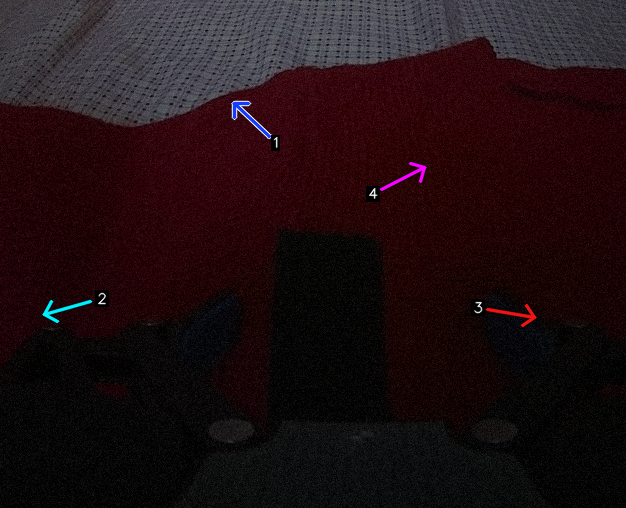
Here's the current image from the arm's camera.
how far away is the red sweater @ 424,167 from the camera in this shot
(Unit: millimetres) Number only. 182
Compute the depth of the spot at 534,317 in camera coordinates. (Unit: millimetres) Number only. 111
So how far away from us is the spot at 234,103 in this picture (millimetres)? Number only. 214
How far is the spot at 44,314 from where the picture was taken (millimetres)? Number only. 147
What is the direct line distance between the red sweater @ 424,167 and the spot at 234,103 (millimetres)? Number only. 101
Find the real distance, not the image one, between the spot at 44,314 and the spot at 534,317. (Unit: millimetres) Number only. 167
